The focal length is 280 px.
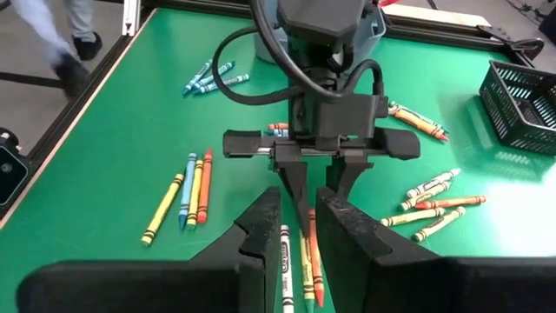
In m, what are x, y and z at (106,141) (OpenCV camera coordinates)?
(-0.197, -0.015, 0.325)

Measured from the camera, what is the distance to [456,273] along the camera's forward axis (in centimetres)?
3.8

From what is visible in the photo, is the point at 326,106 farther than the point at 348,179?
No

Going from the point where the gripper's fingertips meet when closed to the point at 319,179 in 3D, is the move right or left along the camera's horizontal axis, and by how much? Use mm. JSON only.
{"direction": "right", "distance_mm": 38}

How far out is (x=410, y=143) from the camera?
0.858ft

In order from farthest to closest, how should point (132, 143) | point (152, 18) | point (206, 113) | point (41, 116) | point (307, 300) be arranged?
point (41, 116) → point (152, 18) → point (206, 113) → point (132, 143) → point (307, 300)

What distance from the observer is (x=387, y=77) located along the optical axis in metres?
0.480

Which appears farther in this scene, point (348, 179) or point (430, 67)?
point (430, 67)

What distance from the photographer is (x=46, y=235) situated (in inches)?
9.89

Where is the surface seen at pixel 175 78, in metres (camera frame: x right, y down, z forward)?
(-0.147, -0.111, 0.411)

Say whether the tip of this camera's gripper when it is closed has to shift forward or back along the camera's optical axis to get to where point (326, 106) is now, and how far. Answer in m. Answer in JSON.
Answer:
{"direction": "forward", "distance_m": 0.094}

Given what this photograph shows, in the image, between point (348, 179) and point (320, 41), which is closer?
point (320, 41)

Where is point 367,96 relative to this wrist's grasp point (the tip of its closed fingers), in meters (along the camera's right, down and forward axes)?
(0.054, -0.059, 0.092)

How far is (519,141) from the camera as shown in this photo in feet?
1.262

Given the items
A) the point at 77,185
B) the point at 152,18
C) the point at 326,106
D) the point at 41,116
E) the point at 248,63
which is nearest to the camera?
the point at 326,106

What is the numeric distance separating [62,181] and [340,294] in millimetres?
315

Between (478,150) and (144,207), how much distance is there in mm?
429

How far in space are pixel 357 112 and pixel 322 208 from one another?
12.8 centimetres

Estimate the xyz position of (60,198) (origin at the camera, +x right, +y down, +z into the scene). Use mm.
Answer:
(-212, 43, 274)

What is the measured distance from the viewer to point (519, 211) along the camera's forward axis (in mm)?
331

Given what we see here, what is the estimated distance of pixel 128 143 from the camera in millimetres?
327

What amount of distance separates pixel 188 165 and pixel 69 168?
124 mm

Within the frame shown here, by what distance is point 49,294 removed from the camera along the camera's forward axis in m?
0.034

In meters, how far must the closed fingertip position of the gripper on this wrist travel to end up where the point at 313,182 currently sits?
0.217

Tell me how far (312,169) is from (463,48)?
49.2 centimetres

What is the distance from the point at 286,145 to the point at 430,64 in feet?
1.382

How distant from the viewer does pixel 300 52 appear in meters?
0.242
